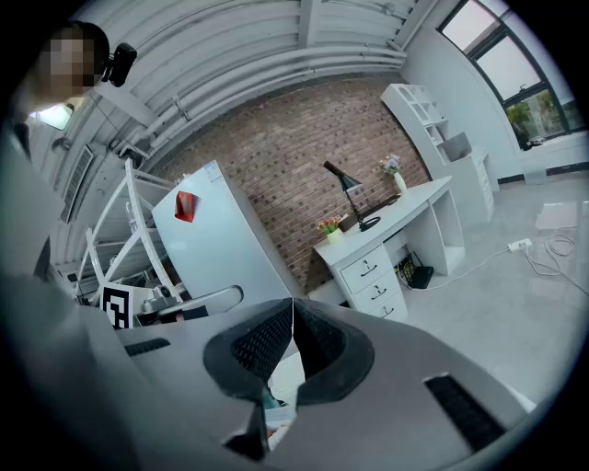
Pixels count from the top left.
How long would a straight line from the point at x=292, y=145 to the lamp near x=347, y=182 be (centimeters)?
I'd say 75.1 cm.

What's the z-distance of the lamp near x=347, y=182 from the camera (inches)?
It's roughly 34.3 in from the lens.

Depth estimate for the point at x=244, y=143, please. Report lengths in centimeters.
Depth: 122.1 cm.

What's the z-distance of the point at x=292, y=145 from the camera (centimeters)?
It's 124.8 cm away.

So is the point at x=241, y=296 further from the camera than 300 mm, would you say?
Nope.

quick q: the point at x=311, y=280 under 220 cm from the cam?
Yep.

